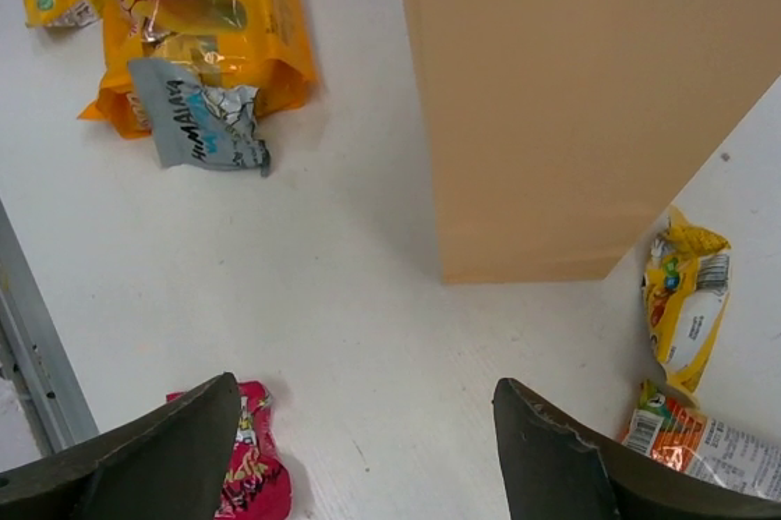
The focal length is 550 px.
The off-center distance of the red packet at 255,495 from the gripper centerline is 0.080 m left.
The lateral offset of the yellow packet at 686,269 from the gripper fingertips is 0.194 m right.
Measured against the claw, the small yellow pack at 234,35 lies left.
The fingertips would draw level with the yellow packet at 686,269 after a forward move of 0.166 m.
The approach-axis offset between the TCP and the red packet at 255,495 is 0.058 m.
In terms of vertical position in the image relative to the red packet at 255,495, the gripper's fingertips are further up.
